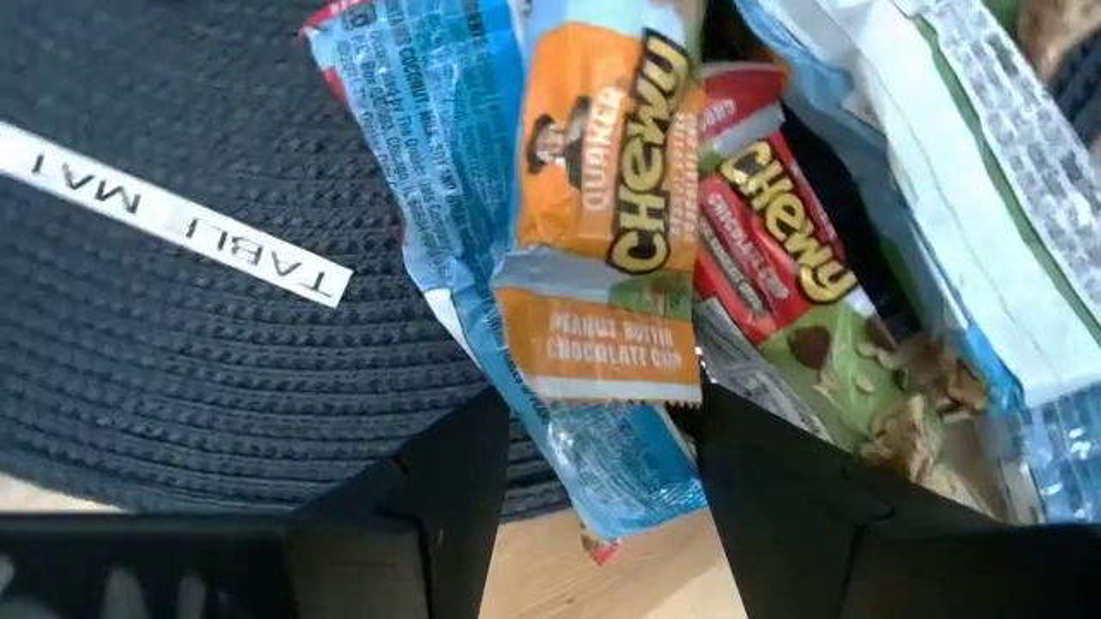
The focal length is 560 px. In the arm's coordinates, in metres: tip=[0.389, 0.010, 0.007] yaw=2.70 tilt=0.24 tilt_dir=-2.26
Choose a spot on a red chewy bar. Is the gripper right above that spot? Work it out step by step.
Red chewy bar: at (775, 226)
Where the gripper would land: (605, 412)
Gap right in the picture ≈ 0.029 m
Gap up in the picture ≈ 0.036 m
Picture right, in the arm's axes = (cos(yaw), sin(yaw)) = (cos(2.70), sin(2.70)) = (-0.904, 0.427)
Picture up, in the arm's axes = (-sin(yaw), cos(yaw)) = (-0.427, -0.904)
Move = gap right · picture right + gap up · picture up = 0.029 · (-0.904, 0.427) + 0.036 · (-0.427, -0.904) = (-0.042, -0.020) m
New position = tip + move = (0.389, 0.010) + (-0.042, -0.020) = (0.347, -0.010) m
Length of the move = √((-0.042)² + (-0.020)²) = 0.047 m
Lined up (within 0.02 m)? 0.047 ≥ 0.02, so no
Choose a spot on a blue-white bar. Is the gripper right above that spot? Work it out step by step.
Blue-white bar: at (422, 121)
Where the gripper would land: (605, 412)
Gap right in the picture ≈ -0.031 m
Gap up in the picture ≈ 0.052 m
Picture right, in the arm's axes = (cos(yaw), sin(yaw)) = (cos(2.70), sin(2.70)) = (-0.904, 0.427)
Picture up, in the arm's axes = (-sin(yaw), cos(yaw)) = (-0.427, -0.904)
Move = gap right · picture right + gap up · picture up = -0.031 · (-0.904, 0.427) + 0.052 · (-0.427, -0.904) = (0.006, -0.060) m
New position = tip + move = (0.389, 0.010) + (0.006, -0.060) = (0.395, -0.050) m
Length of the move = √(0.006² + (-0.060)²) = 0.060 m
Lined up (within 0.02 m)? 0.060 ≥ 0.02, so no
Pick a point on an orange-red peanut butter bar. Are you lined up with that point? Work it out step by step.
Orange-red peanut butter bar: at (601, 243)
Where the gripper would land: (605, 412)
Gap right in the picture ≈ -0.004 m
Gap up in the picture ≈ 0.032 m
Picture right, in the arm's axes = (cos(yaw), sin(yaw)) = (cos(2.70), sin(2.70)) = (-0.904, 0.427)
Picture up, in the arm's axes = (-sin(yaw), cos(yaw)) = (-0.427, -0.904)
Move = gap right · picture right + gap up · picture up = -0.004 · (-0.904, 0.427) + 0.032 · (-0.427, -0.904) = (-0.010, -0.031) m
New position = tip + move = (0.389, 0.010) + (-0.010, -0.031) = (0.379, -0.021) m
Length of the move = √((-0.010)² + (-0.031)²) = 0.033 m
Lined up (within 0.02 m)? 0.033 ≥ 0.02, so no
